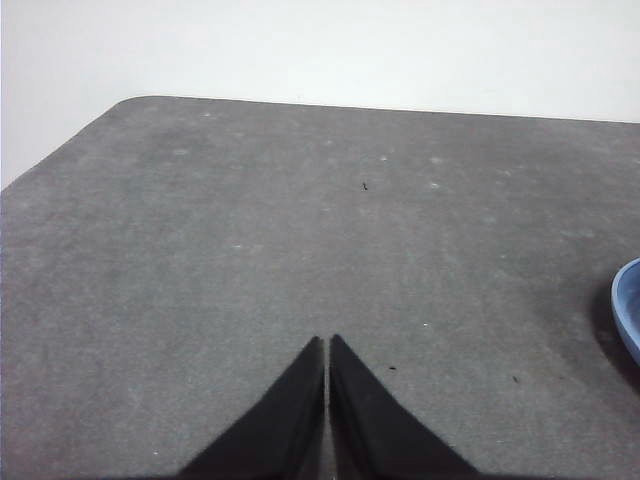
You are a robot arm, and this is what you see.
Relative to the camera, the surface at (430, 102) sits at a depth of 696 mm.
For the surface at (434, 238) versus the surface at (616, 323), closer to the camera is the surface at (616, 323).
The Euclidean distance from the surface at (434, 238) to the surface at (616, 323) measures 149 mm.
